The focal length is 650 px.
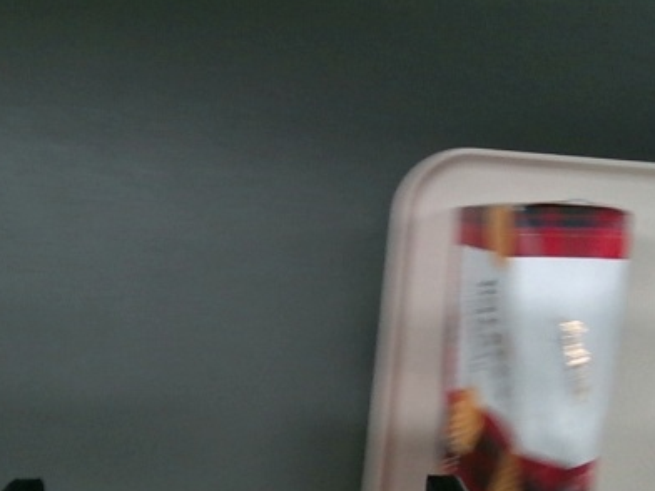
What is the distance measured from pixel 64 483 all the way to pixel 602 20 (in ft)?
1.210

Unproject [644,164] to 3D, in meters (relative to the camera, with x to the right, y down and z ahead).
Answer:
(0.152, -0.039, 0.325)

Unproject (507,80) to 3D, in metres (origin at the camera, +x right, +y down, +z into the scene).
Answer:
(0.088, -0.081, 0.333)

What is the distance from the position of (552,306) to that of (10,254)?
0.271 metres

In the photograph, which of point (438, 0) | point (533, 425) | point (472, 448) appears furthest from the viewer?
point (438, 0)

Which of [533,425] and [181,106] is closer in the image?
[533,425]

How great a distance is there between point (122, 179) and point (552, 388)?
9.05 inches

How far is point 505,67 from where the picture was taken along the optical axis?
1.093ft

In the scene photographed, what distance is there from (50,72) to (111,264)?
0.349ft

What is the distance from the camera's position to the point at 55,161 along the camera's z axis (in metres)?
0.337

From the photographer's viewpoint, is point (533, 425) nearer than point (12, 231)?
Yes

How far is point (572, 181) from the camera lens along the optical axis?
0.331m

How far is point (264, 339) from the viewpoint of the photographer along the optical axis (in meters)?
0.338

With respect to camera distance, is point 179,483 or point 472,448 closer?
point 472,448

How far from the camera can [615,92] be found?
0.333m

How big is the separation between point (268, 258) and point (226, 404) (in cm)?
8.2

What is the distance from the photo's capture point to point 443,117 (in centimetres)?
33.4

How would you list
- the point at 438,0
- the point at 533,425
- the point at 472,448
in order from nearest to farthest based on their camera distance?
1. the point at 533,425
2. the point at 472,448
3. the point at 438,0

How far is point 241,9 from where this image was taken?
1.096 feet

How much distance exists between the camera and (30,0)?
1.099ft

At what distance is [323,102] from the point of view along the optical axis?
33.5 centimetres

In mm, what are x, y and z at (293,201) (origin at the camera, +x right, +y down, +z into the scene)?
(-18, -23, 336)

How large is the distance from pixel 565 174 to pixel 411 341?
0.112m
